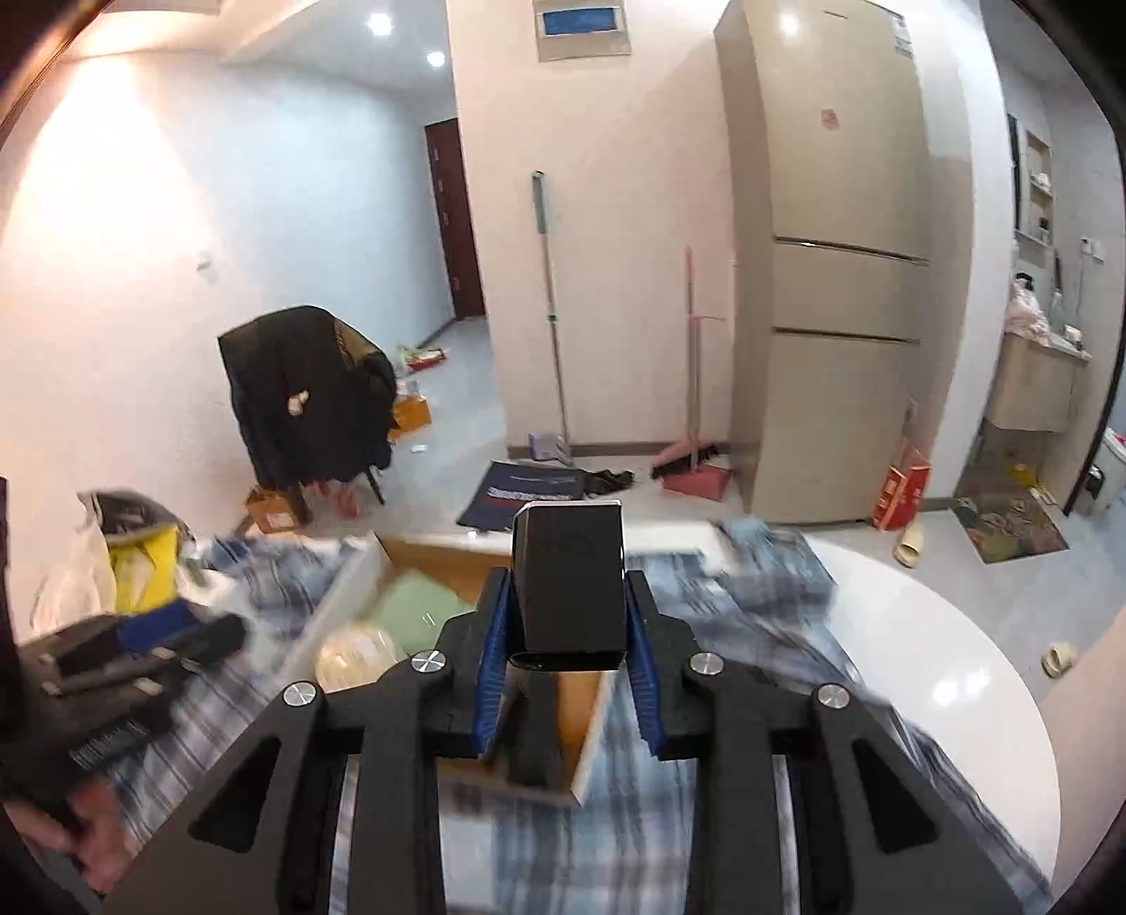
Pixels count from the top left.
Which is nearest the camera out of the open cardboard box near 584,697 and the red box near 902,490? open cardboard box
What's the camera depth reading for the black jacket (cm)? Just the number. 128.7
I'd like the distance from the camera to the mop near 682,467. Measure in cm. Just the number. 161.1
